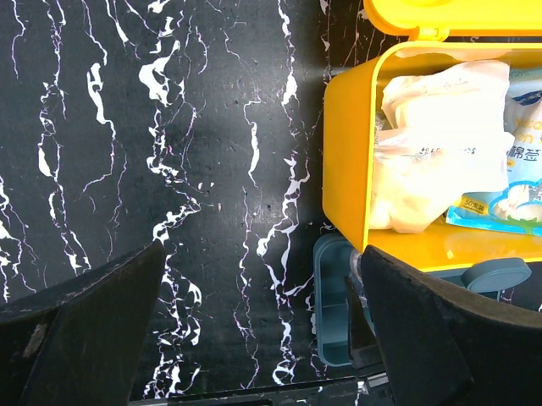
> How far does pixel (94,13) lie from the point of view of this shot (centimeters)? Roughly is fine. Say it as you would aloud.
Twenty-eight centimetres
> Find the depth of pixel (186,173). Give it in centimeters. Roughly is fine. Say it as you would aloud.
Thirty-three centimetres
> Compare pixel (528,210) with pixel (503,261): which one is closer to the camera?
Pixel (503,261)
